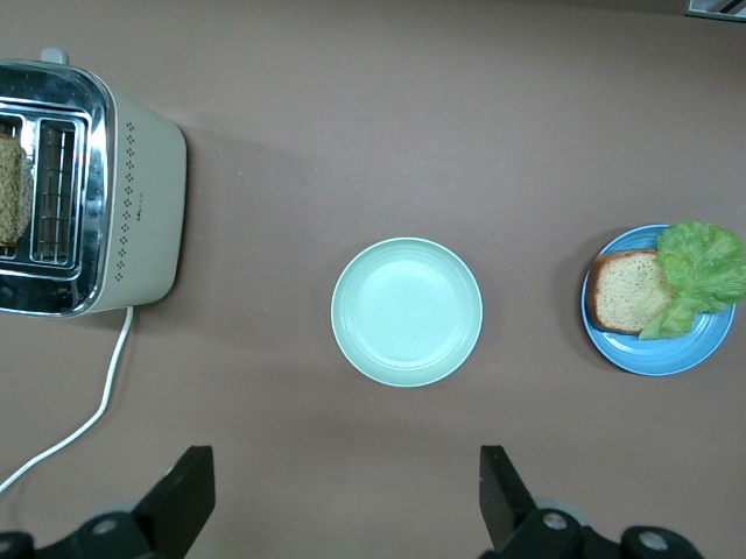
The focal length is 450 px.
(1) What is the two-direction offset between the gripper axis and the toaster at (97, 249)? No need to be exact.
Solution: Left by 27 cm; up by 7 cm
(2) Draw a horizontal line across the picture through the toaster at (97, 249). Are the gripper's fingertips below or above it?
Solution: Below
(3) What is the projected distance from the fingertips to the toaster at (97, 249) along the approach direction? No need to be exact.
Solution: 29 cm
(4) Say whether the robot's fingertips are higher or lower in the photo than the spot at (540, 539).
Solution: Higher
